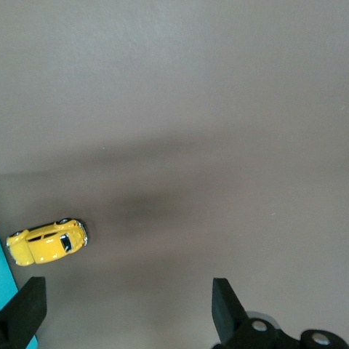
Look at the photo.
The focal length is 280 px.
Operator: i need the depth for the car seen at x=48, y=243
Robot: Close to 37.6 centimetres.
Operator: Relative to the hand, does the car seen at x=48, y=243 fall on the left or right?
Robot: Left, no doubt.
